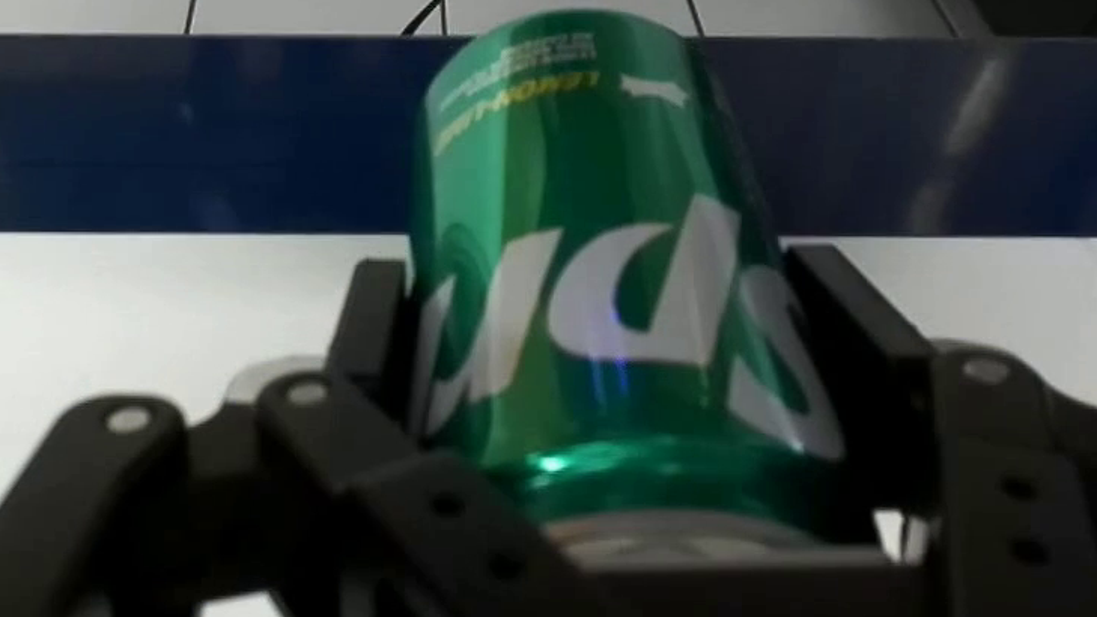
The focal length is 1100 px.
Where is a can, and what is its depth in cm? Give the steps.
Location: (577, 145)
Endpoints: (414, 272), (780, 272)
Size in pixels = 780 - 414 = 366 px
Actual size: about 4.9 cm
Depth = focal length * actual size / size in pixels = 1100 * 4.9 / 366 = 14.7 cm
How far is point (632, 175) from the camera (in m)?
0.148
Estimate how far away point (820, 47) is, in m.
0.290
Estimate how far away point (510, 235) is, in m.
0.146
